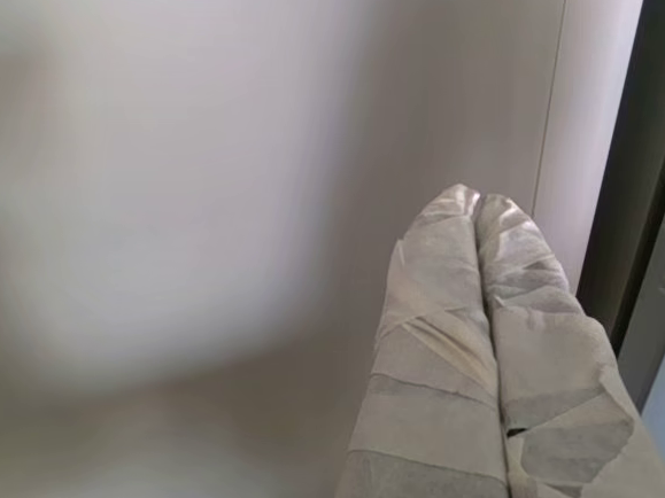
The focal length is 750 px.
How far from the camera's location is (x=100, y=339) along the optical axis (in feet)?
1.596

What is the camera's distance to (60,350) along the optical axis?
1.572 feet

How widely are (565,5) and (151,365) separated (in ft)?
1.168

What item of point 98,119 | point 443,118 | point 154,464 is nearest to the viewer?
point 98,119

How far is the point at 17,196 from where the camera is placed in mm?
398

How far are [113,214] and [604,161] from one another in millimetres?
371

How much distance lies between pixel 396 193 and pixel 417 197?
1.8 centimetres

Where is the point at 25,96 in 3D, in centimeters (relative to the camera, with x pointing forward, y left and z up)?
(36.5, 14.1, 7.0)

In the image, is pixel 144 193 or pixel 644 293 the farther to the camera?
pixel 644 293

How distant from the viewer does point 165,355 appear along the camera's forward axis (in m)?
0.520

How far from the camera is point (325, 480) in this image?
0.730 meters

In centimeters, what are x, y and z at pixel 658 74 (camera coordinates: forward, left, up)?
(53.9, -24.1, 13.0)

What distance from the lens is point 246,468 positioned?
2.152 ft

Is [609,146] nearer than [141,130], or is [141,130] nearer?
[141,130]

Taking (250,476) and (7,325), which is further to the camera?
(250,476)

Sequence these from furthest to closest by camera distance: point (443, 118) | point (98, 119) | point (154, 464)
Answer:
1. point (154, 464)
2. point (443, 118)
3. point (98, 119)

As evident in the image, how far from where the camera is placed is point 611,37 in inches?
19.30

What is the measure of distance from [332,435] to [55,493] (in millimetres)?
228

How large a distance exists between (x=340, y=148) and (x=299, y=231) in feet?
0.213

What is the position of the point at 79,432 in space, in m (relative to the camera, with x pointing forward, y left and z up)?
(0.538, 0.173, -0.126)

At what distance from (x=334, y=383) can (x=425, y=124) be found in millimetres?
250

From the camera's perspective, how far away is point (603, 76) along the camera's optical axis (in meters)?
0.513

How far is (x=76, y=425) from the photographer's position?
53.0 cm
